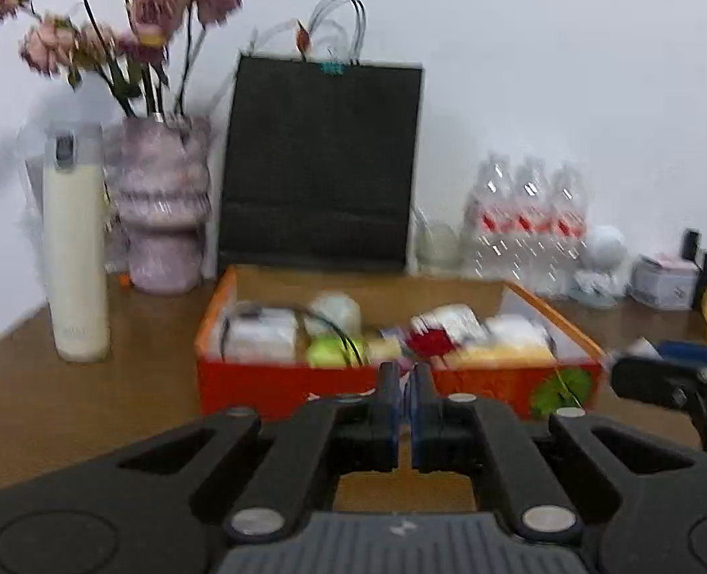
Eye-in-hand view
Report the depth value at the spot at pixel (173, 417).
About 0.379m from the camera.

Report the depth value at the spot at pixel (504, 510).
About 0.064m from the camera.

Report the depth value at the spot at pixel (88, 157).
About 0.398m from the camera.

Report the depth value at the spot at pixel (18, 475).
About 0.273m from the camera.

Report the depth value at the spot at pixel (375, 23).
About 0.655m from the camera.

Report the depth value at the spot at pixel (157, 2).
About 0.447m from the camera.

